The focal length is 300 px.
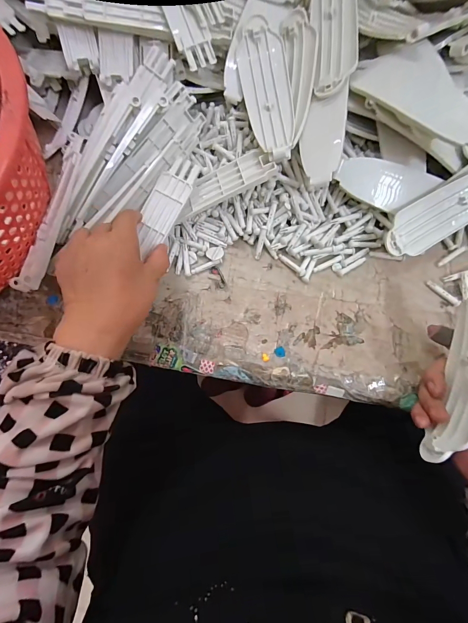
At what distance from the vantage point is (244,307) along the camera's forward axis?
34.0 centimetres

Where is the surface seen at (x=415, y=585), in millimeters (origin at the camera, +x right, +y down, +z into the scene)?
(168, 254, 274)

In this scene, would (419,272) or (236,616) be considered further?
(419,272)

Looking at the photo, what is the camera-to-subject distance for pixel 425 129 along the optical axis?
0.944 feet

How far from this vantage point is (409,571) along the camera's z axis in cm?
28.2

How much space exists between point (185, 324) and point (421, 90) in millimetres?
338

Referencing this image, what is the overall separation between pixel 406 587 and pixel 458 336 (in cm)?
23.6

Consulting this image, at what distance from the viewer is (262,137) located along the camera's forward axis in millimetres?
316

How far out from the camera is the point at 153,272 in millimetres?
289

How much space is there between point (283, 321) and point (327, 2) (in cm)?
35.2

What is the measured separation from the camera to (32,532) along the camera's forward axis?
0.202 meters

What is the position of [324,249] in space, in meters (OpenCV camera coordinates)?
(0.103, -0.070, 0.339)

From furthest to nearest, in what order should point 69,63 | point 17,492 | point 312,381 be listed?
point 69,63 > point 312,381 > point 17,492

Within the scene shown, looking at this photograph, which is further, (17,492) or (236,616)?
(17,492)

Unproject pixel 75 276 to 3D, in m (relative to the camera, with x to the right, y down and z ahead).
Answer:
(-0.136, -0.030, 0.255)

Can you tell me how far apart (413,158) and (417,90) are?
0.066 metres

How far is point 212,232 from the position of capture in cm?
35.8

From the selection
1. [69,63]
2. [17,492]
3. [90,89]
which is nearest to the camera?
[17,492]

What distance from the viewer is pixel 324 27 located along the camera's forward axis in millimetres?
325

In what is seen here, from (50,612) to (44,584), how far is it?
0.65 inches

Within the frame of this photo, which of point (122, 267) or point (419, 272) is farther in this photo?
point (419, 272)

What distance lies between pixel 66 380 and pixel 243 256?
0.228 metres

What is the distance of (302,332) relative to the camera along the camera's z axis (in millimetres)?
330
